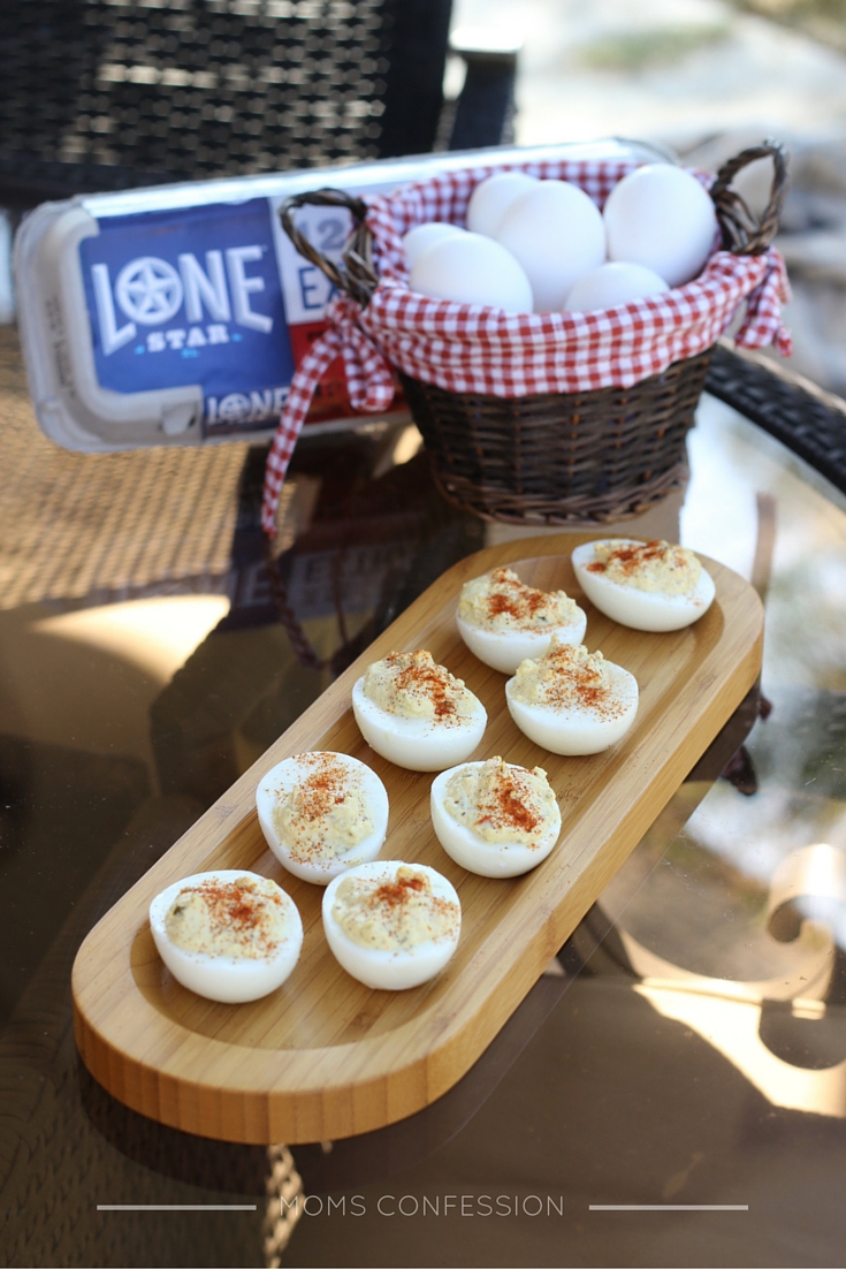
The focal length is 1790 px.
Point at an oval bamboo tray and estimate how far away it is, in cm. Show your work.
Pixel: (505, 925)
Opposite edges: (145, 1114), (754, 595)
Size in the image = sqrt((754 - 145)**2 + (1114 - 595)**2) = 800 px
True size ~ 27.8 cm
Distance from the camera = focal length * true size / size in the image = 1790 * 27.8 / 800 = 62.2 cm
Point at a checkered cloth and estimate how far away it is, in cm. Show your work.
Pixel: (518, 335)
Opposite edges: (309, 355), (784, 282)
Size in the image = sqrt((784 - 309)**2 + (355 - 282)**2) = 481 px
True size ~ 21.0 cm
Distance from the camera = focal length * true size / size in the image = 1790 * 21.0 / 481 = 78.1 cm
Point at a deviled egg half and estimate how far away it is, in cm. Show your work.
Pixel: (227, 934)
Opposite edges: (150, 916), (298, 952)
Size in the image = sqrt((298 - 150)**2 + (952 - 916)**2) = 152 px
True size ~ 5.1 cm
Distance from the camera = focal length * true size / size in the image = 1790 * 5.1 / 152 = 60.1 cm
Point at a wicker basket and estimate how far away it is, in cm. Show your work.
Pixel: (559, 426)
Opposite edges: (414, 419), (705, 377)
Size in the image = sqrt((705 - 414)**2 + (419 - 377)**2) = 294 px
True size ~ 13.5 cm
Distance from the camera = focal length * true size / size in the image = 1790 * 13.5 / 294 = 82.2 cm
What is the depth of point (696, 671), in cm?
75.6
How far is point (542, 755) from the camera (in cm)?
71.7
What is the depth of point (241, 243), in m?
0.85
